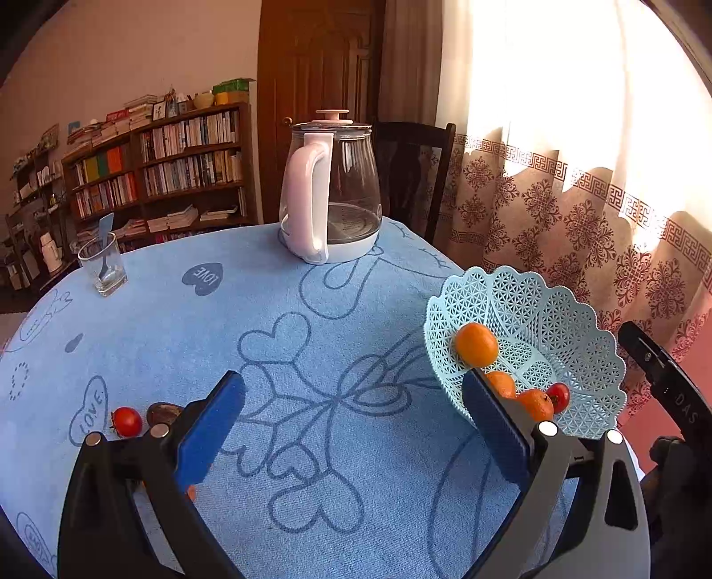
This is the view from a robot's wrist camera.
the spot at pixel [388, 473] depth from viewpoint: 0.160 m
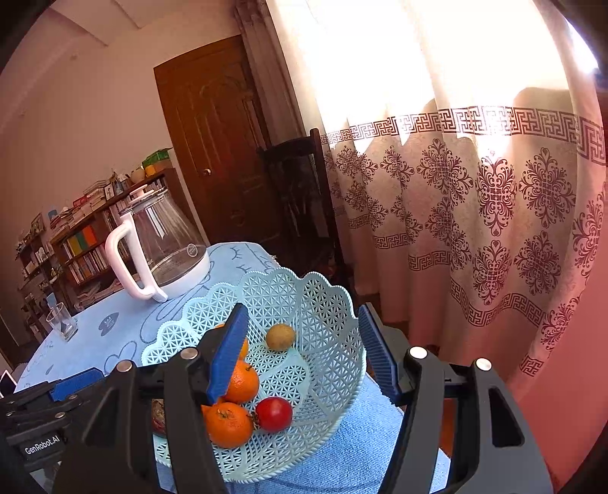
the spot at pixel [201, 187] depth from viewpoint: 1.797 m
